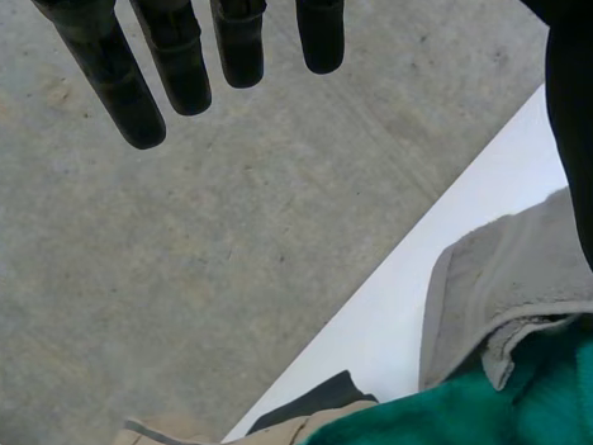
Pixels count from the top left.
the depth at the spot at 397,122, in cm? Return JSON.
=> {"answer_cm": 66.1}
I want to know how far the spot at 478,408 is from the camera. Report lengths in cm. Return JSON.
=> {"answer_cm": 26.1}
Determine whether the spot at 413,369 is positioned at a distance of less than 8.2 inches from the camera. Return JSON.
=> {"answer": false}
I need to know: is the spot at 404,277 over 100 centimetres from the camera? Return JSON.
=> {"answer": false}
